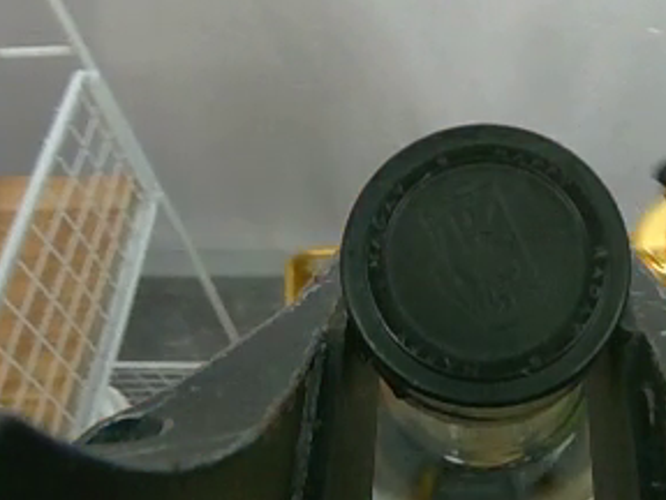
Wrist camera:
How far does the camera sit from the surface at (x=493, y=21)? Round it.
0.45 meters.
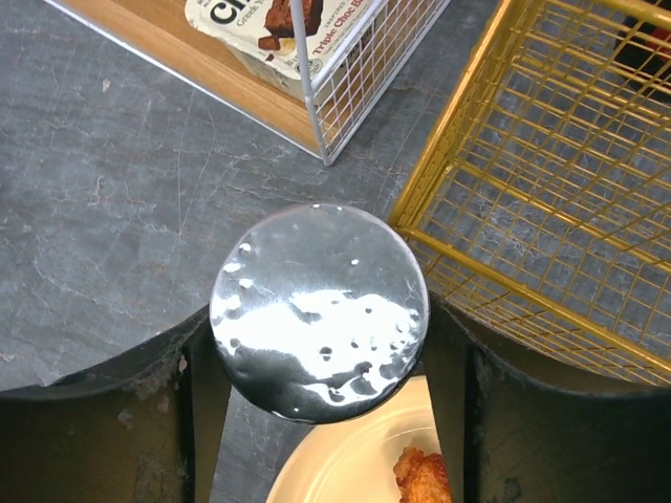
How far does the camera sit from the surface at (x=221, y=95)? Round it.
0.29 meters.
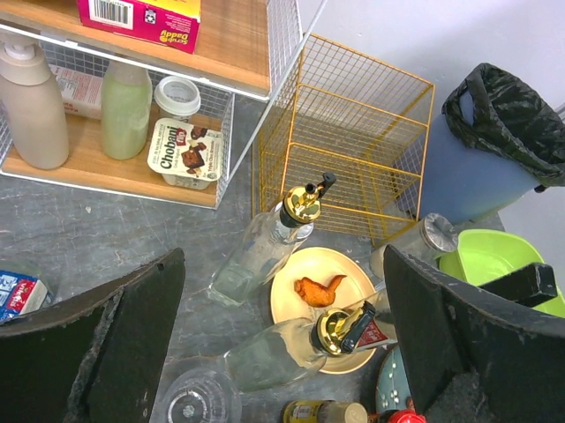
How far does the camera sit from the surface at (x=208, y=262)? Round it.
0.52 meters.
